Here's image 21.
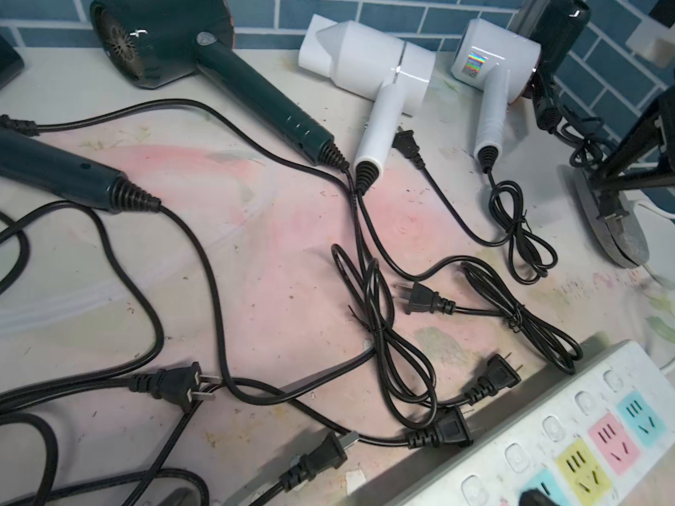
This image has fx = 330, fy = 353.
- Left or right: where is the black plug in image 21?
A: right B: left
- A
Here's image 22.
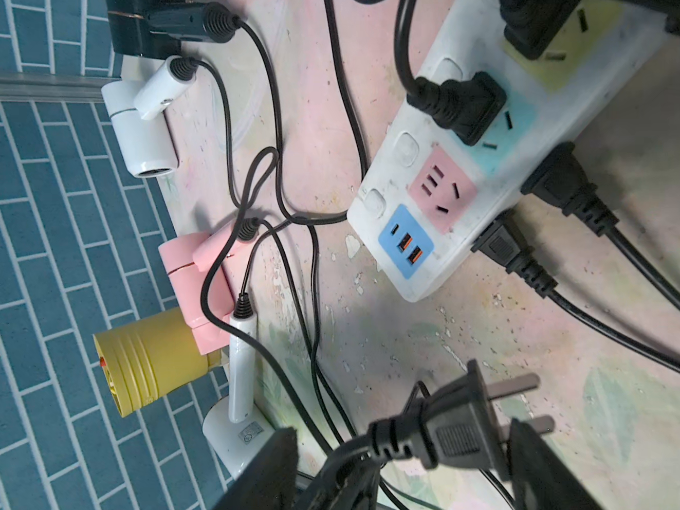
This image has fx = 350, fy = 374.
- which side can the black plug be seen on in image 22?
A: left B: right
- B
